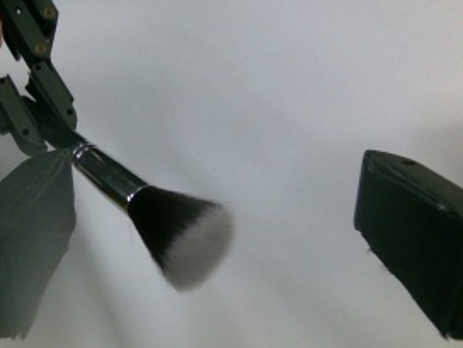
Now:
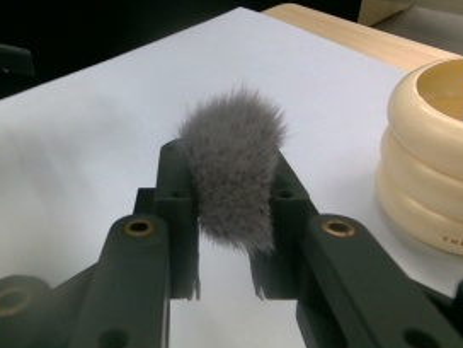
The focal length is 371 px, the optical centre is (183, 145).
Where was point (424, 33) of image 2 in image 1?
out of view
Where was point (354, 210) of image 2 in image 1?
[444, 164]
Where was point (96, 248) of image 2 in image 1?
hidden
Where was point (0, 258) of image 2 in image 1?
hidden
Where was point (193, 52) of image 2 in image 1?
out of view
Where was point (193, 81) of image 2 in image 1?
[239, 5]
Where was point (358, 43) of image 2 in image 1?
out of view
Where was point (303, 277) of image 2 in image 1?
on the gripper
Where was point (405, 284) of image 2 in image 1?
on the gripper
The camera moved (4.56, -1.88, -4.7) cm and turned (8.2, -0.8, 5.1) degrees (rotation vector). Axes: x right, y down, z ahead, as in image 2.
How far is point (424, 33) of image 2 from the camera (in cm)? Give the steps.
Match in image 1: out of view, so can't triangulate
Estimated depth ≈ 174.1 cm
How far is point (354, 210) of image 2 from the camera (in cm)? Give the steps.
Match in image 1: (444, 164)
Lens distortion: small
Without the rotation = (444, 164) rotated by (-8.2, 0.8, -5.1) degrees = (458, 194)
Shift in x = 458 − 354 = 104 px
Pixels from centre = 458 − 183 = 275 px
Depth = (focal length × move right − pixels from centre × move ahead) ÷ shift = (371 × 4.56 − 275 × (-4.7)) ÷ 104 = (1691.76 − (-1292.5)) ÷ 104 = 2984.26 ÷ 104 = 28.7 cm
